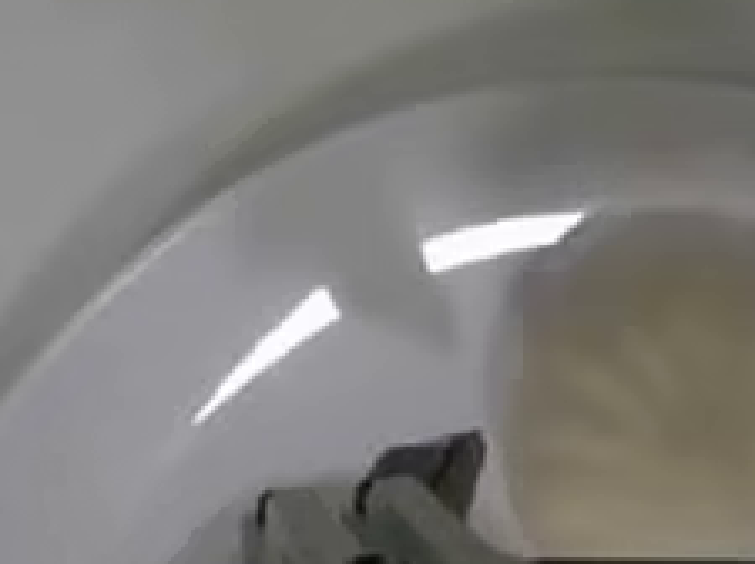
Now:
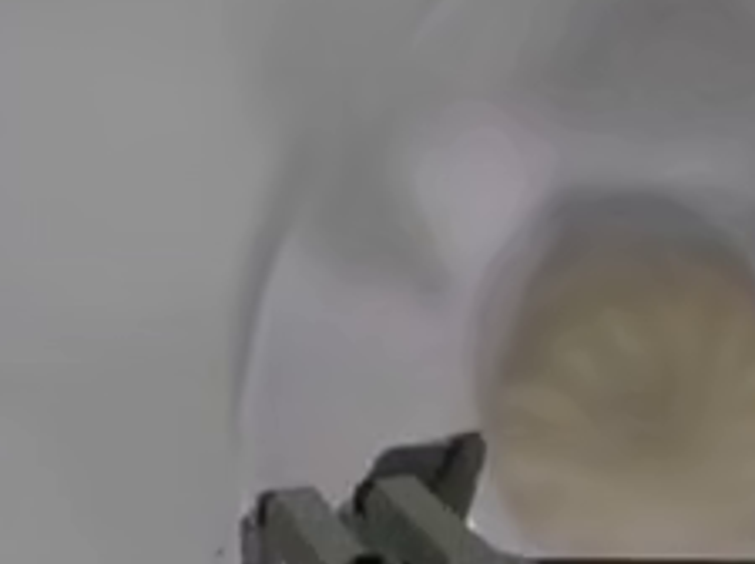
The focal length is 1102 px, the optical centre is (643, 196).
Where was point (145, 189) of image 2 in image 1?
out of view
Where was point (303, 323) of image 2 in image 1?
out of view
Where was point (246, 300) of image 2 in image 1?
out of view
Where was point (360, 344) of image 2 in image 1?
out of view
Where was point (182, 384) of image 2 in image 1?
out of view
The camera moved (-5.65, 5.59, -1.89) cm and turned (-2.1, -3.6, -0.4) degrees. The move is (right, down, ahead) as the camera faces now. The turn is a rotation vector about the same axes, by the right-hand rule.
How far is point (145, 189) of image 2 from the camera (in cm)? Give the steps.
Same point in image 1: out of view, so can't triangulate
Depth by eye: about 26.6 cm
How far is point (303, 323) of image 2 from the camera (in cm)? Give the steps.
Same point in image 1: out of view, so can't triangulate
Depth by eye: about 25.9 cm
